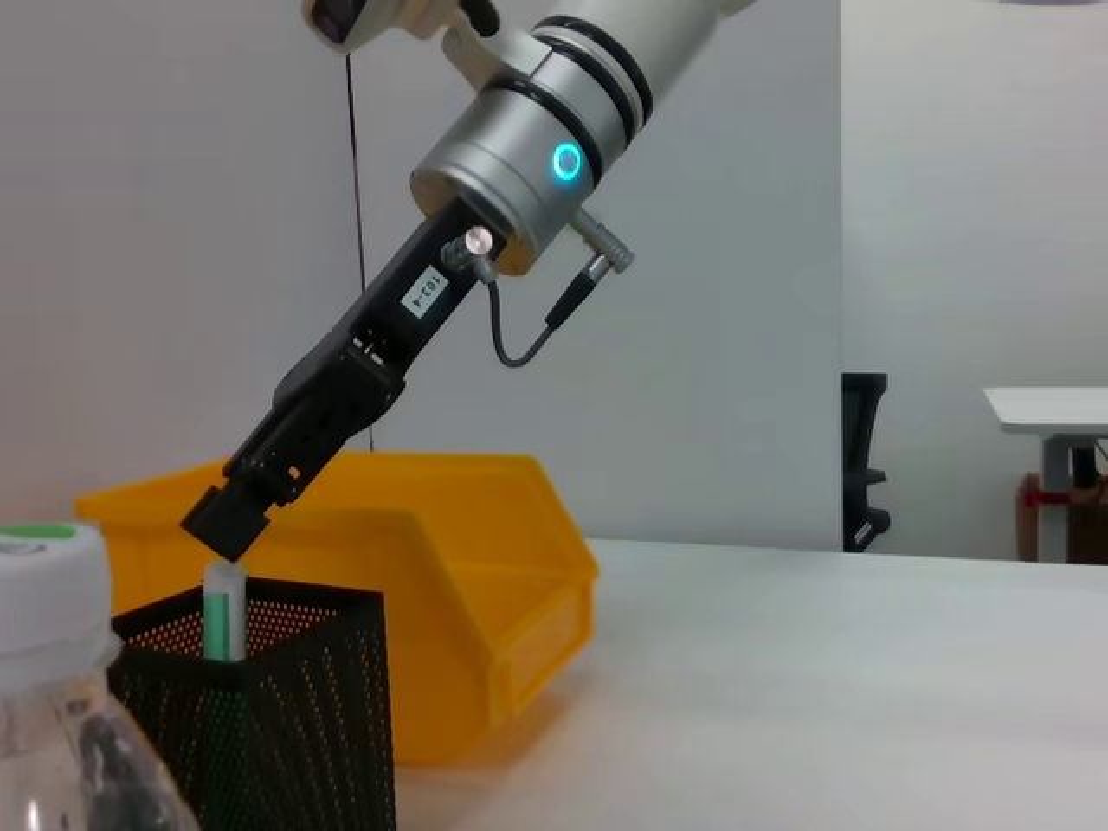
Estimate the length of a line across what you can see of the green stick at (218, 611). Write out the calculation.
Real size: about 1.4 cm
Opposite edges: (203, 611), (246, 611)
Apparent size = 246 - 203 = 43 px
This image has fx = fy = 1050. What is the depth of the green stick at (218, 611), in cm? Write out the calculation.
Depth = focal length * real size / apparent size = 1050 * 1.4 / 43 = 34.2 cm
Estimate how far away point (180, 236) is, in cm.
69.6
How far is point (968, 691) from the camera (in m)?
0.531
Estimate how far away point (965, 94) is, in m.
2.376
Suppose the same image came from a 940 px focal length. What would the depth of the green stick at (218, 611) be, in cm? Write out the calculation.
Depth = focal length * real size / apparent size = 940 * 1.4 / 43 = 30.6 cm
